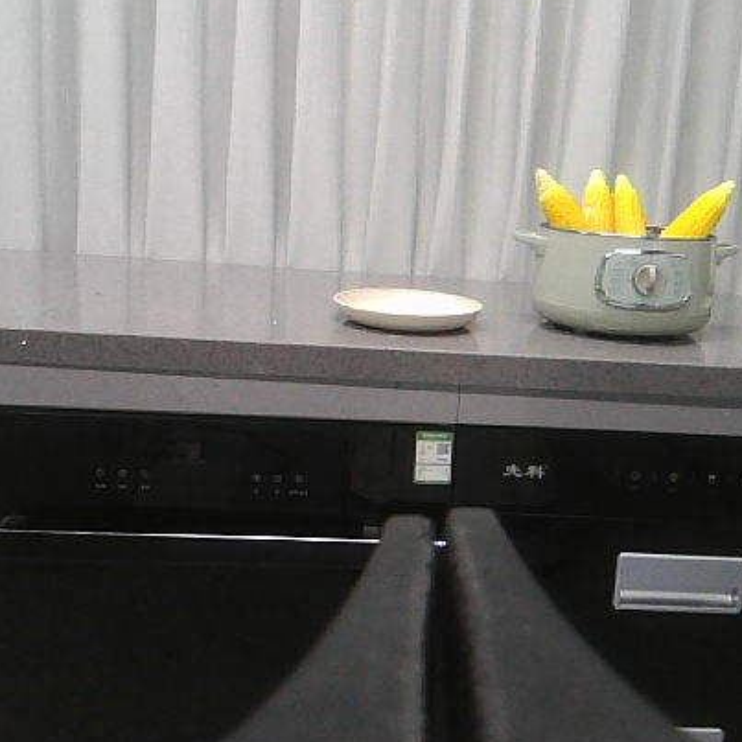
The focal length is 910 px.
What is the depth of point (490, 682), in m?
0.080
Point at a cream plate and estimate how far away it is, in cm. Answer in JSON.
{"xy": [380, 308], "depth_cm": 120.4}
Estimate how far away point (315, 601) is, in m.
1.067
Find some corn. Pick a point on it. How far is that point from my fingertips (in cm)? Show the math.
Where the fingertips would meet: at (440, 574), depth ≈ 12.0 cm
Corn: at (556, 199), depth ≈ 118.4 cm
Ahead = object depth − fingertip depth = 118.4 − 12.0 = 106.4 cm
Right of the fingertips ≈ 15.3 cm
Down from the fingertips ≈ -22.0 cm
Straight-line distance = √(ahead² + right² + down²) = √(106.4² + 15.3² + (-22.0)²) = 109.7 cm
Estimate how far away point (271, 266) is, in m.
1.606
